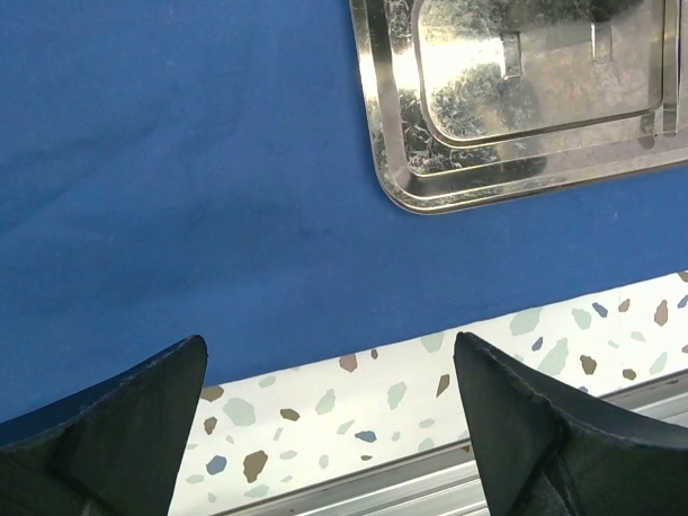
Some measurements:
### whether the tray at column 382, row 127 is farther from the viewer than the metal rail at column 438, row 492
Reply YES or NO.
NO

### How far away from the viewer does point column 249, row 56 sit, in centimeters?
23.8 centimeters

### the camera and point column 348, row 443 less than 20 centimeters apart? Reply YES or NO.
NO

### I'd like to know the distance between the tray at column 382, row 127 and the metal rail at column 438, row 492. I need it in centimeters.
27.0 centimeters

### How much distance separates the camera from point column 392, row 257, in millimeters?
276 millimeters

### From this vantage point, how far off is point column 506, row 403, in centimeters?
9.9 centimeters

